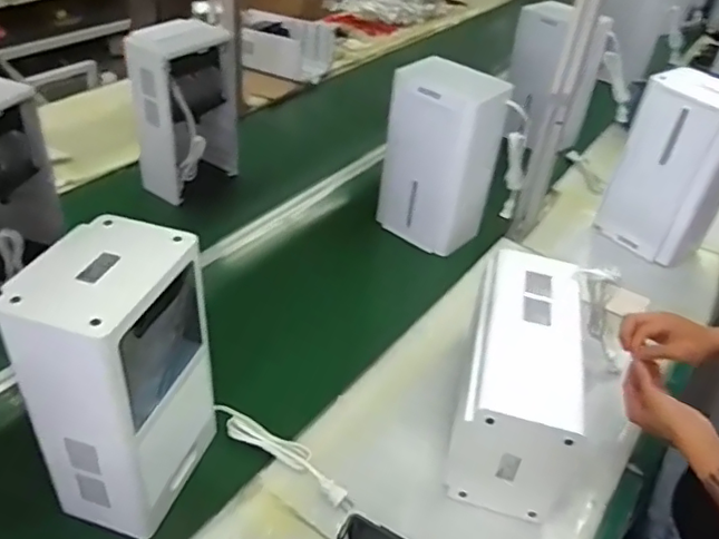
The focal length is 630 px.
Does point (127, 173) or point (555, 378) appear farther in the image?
point (127, 173)

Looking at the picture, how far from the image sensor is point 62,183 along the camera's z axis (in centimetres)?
146.1

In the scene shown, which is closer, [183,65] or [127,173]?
[183,65]

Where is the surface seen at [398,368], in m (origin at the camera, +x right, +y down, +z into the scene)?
(0.063, 0.164, 1.061)

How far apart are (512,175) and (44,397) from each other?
3.300ft

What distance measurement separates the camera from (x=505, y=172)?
4.432 ft

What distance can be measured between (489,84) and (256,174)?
674 mm

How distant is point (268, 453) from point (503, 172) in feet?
2.519

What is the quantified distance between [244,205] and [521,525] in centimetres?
98.6

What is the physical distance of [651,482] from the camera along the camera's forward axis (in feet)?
3.637

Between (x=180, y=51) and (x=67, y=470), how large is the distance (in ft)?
2.752

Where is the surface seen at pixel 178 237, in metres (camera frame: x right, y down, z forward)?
(-0.214, -0.038, 0.741)

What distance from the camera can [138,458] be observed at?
73.0 centimetres

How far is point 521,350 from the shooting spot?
872mm

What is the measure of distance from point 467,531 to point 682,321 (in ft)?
1.417

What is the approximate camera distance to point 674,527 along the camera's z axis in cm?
104.5

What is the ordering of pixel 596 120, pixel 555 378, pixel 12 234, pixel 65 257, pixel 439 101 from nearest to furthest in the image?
pixel 65 257 → pixel 555 378 → pixel 12 234 → pixel 439 101 → pixel 596 120

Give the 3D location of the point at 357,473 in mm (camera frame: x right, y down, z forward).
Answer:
(-5, 290, 904)

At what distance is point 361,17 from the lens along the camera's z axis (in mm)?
2575

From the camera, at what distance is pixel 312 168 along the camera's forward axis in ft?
5.425

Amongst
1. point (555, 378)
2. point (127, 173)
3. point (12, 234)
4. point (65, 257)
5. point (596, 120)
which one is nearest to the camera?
point (65, 257)

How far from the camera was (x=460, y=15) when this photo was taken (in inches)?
103.71

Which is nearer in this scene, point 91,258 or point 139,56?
point 91,258
